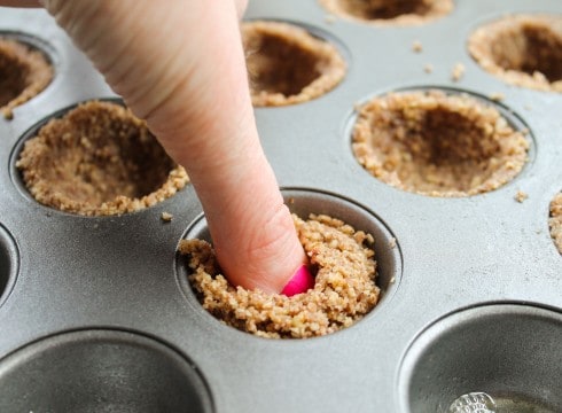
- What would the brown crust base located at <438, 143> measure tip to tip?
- Estimated 4.5 centimetres.
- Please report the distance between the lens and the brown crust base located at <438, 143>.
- 28.7 centimetres, roughly.
